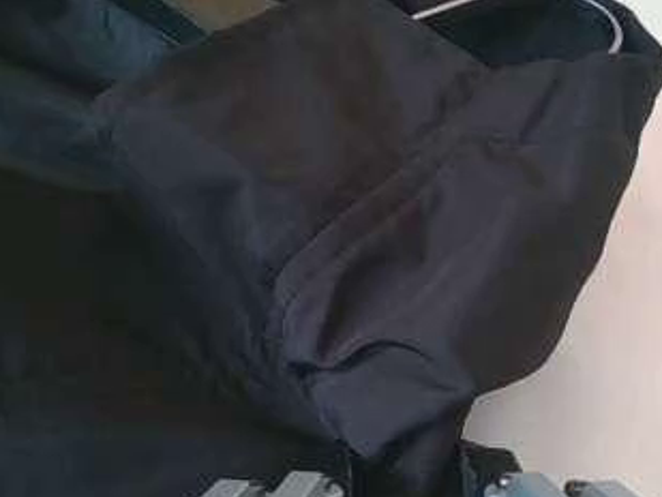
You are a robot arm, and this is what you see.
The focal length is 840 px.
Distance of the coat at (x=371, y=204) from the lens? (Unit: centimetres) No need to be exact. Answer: about 20 centimetres
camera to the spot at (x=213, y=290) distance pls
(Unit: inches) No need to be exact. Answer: about 8 inches
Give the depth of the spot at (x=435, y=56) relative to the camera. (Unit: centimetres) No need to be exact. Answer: about 23 centimetres
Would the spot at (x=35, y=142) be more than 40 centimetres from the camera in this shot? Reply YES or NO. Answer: NO
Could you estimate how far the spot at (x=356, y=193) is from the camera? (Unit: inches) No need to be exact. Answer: about 8 inches
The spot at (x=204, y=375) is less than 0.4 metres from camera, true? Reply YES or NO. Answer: YES
